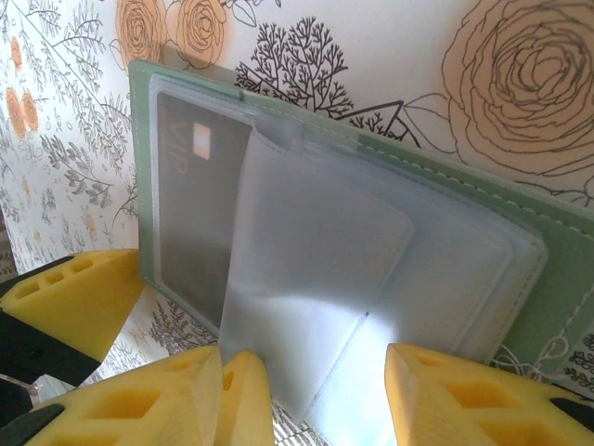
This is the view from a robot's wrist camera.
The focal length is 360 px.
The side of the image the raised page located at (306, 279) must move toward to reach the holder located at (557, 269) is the right.
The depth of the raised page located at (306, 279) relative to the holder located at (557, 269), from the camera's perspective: farther.
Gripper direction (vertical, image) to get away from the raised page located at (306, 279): down.
